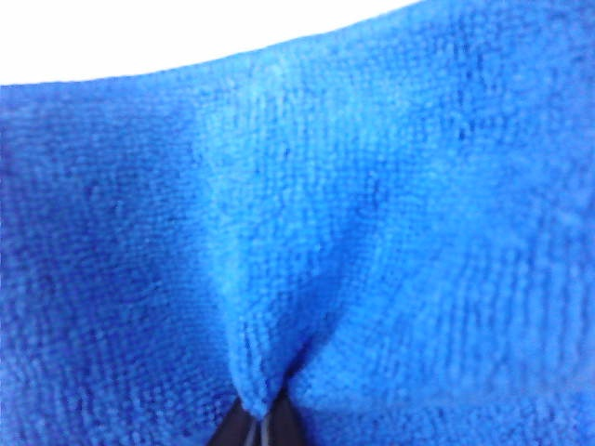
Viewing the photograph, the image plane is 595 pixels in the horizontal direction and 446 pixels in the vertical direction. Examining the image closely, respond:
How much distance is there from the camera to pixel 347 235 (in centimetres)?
9.2

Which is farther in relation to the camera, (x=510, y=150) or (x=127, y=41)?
(x=127, y=41)

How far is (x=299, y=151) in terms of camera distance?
0.091 m

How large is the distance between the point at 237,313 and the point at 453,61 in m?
0.069

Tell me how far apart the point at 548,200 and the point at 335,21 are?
6.1cm

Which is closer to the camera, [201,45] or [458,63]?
[458,63]

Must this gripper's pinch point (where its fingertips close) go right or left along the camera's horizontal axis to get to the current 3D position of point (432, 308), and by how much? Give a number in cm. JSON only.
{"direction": "right", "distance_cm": 3.6}

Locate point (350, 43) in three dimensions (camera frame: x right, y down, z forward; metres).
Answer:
(0.010, -0.039, 0.093)

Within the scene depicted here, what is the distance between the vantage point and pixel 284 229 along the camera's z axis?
0.296 ft

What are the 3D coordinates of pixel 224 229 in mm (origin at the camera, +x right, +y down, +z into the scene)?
(-17, 2, 93)

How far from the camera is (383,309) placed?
9.1 cm

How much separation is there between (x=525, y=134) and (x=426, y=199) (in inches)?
0.90

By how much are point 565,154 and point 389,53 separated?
41 mm

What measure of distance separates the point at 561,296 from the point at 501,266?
0.038 feet

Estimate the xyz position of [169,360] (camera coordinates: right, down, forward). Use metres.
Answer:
(-0.030, 0.031, 0.095)

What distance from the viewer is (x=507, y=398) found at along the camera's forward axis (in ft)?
0.280

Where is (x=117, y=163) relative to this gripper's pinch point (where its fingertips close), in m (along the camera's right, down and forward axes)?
(-0.033, -0.050, 0.001)

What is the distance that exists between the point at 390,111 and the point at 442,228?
0.089ft

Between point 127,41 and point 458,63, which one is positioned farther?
point 127,41

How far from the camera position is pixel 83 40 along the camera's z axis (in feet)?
0.386

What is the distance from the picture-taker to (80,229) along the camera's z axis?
0.094 m

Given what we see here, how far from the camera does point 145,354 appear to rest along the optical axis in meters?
0.094

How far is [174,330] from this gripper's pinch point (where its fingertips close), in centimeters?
2.4

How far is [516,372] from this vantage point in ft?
0.272
